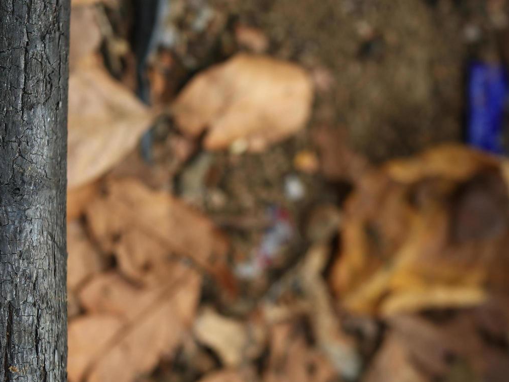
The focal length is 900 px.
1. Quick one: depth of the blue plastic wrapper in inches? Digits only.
20.9
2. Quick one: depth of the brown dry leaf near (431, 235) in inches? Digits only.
19.6
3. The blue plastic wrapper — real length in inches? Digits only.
2.0
